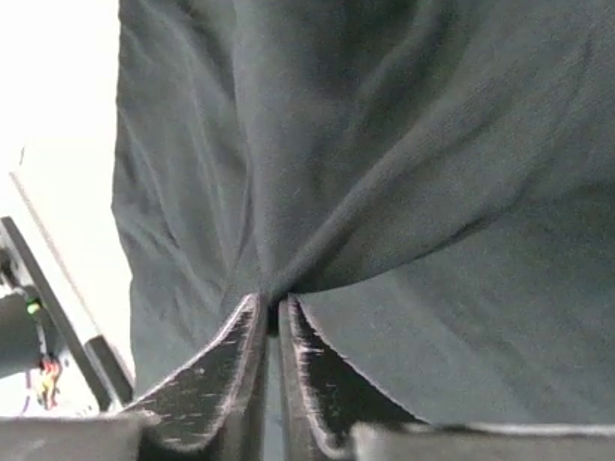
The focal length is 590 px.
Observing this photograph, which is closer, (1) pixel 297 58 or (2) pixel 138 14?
(1) pixel 297 58

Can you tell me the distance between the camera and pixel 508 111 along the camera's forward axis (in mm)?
157

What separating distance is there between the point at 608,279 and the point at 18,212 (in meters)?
0.451

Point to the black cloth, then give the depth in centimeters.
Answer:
(453, 132), 16.6 centimeters

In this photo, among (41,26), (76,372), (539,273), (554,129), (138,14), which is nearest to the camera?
(554,129)

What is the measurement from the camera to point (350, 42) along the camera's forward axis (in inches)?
6.86

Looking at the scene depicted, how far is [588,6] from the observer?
5.60 inches

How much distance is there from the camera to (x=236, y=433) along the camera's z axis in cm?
6.7

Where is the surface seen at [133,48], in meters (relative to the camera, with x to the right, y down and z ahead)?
(-0.089, -0.093, 0.295)

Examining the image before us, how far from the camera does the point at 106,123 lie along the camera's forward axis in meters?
0.338

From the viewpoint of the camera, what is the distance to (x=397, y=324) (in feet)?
0.695

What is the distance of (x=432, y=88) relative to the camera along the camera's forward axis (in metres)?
0.174

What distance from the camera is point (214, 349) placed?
10.4 cm

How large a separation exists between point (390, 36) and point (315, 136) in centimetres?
3.6

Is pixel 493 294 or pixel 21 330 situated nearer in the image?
pixel 493 294

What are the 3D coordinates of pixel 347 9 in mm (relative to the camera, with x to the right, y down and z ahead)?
(12, -65, 172)

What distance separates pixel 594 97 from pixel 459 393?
0.105 meters

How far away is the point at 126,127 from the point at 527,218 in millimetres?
225
